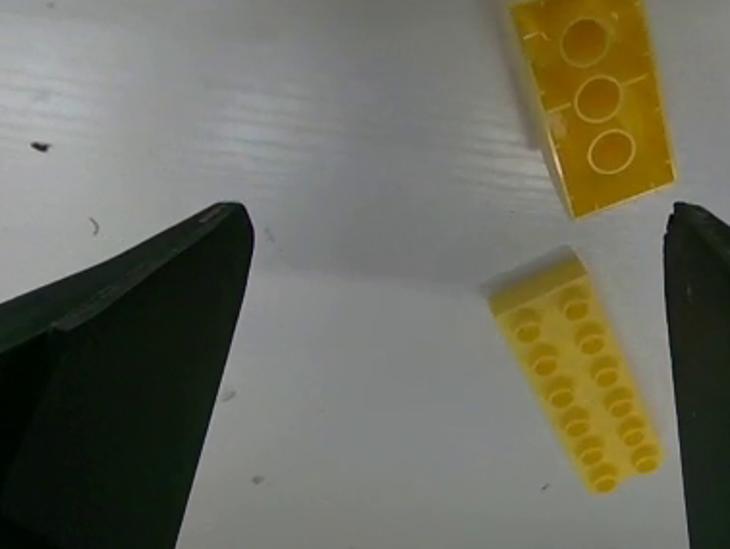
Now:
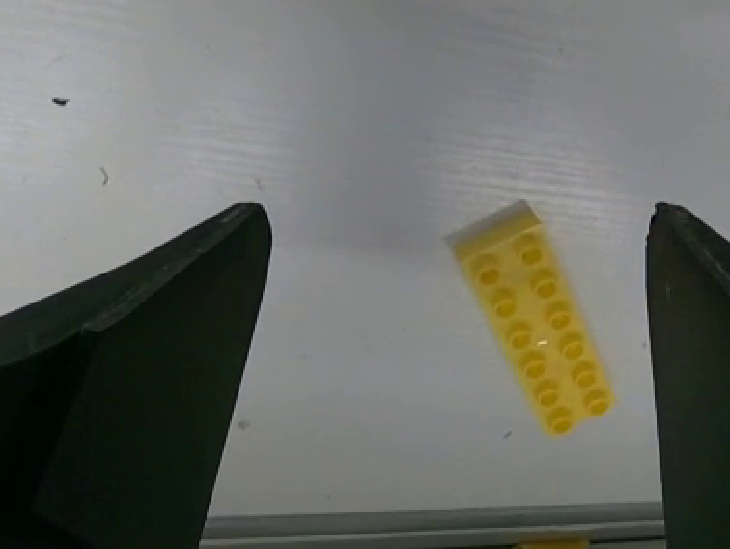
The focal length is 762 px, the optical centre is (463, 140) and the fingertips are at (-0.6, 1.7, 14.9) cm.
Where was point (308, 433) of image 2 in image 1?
[328, 487]
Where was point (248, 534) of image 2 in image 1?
out of view
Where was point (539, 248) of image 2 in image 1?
[586, 301]
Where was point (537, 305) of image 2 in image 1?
[581, 362]
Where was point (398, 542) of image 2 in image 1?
out of view
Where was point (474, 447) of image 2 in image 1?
[508, 501]
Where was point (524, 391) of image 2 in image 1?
[564, 449]
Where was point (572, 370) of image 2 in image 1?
[619, 427]
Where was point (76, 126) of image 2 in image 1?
[60, 172]
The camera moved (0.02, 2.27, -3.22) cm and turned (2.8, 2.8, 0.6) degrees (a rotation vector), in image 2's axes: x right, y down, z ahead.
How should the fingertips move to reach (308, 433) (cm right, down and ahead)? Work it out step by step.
In image 1: (328, 487)
Lens distortion: small
With the camera's turn undone = (328, 487) rotated by (-2.8, -2.8, -0.6) degrees = (289, 538)
Parallax in y = 538 − 433 = 105 px
Pixels from centre = 538 − 140 = 398 px
Depth = (focal length × move down − pixels from centre × move ahead) / parallax = (762 × 2.27 − 398 × (-3.22)) / 105 = (1729.74 − (-1281.56)) / 105 = 3011.3 / 105 = 28.7 cm
Right of the camera = (x − centre x) × depth / focal length = (308 − 463) × 28.7 / 762 = -5.8 cm
Down from the camera = (y − centre y) × depth / focal length = (433 − 140) × 28.7 / 762 = 11.0 cm
Offset = (right, down, depth) − fingertips = (-5.8, 11.0, 28.7) − (-0.6, 1.7, 14.9) = (-5.2, 9.3, 13.8) cm
If I closed now, would that point be between the fingertips? no
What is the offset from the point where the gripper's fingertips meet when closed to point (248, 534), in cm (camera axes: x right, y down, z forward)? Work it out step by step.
In image 1: out of view, so can't triangulate
Depth ≈ 29.5 cm
Right of the camera ≈ -8.4 cm
Down from the camera ≈ 15.4 cm
Offset = (right, down, depth) − fingertips = (-8.4, 15.4, 29.5) − (-0.6, 1.7, 14.9) = (-7.8, 13.7, 14.6) cm
If I closed now, would that point be between the fingertips? no
